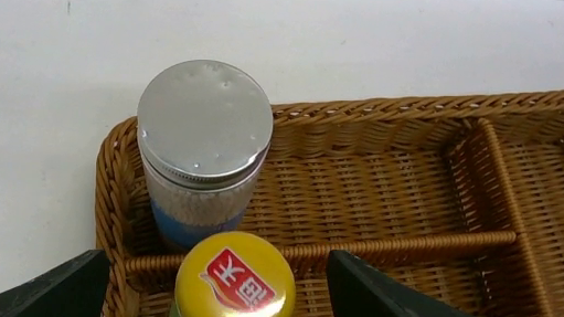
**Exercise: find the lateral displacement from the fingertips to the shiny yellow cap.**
My estimate is 0.6 centimetres to the right.

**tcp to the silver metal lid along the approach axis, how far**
6.1 centimetres.

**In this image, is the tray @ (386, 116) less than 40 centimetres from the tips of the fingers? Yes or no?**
yes

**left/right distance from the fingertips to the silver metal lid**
My estimate is 0.5 centimetres to the left.

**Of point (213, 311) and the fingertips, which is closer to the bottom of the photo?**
Point (213, 311) is nearer the bottom of the photo than the fingertips.

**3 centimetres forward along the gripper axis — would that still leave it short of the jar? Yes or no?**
yes

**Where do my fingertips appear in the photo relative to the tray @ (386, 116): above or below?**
The fingertips appear below the tray @ (386, 116) in the photo.

